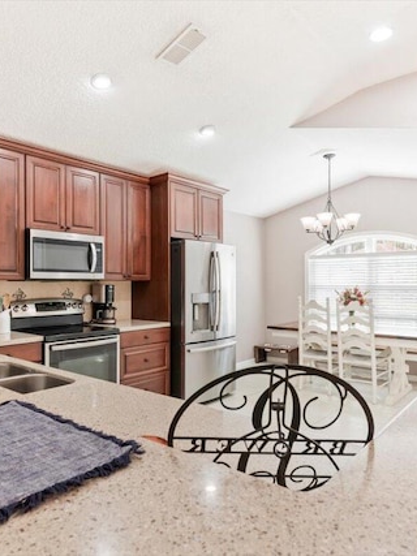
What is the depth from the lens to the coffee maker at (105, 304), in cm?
394.5
